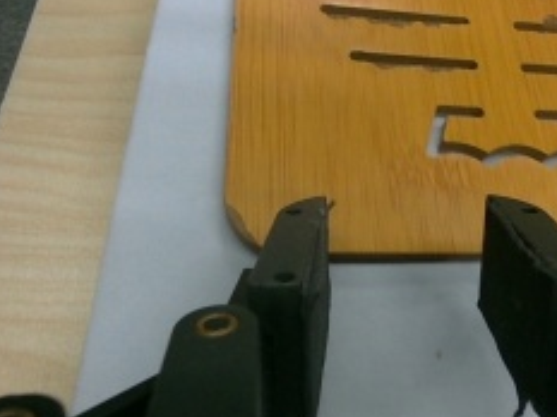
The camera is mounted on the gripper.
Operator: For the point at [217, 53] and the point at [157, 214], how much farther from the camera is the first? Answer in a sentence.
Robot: Along the depth axis, the point at [217, 53] lies beyond the point at [157, 214] by 0.8 inches.
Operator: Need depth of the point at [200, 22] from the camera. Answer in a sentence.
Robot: Relative to the camera, the point at [200, 22] sits at a depth of 5.1 inches.
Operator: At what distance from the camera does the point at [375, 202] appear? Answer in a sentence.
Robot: In this image, the depth of the point at [375, 202] is roughly 4.0 inches.
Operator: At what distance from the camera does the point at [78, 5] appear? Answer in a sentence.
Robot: The camera sees the point at [78, 5] at a depth of 6.5 inches.
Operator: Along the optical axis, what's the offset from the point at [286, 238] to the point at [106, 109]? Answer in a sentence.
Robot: The point at [106, 109] is farther from the camera than the point at [286, 238] by 2.7 inches.
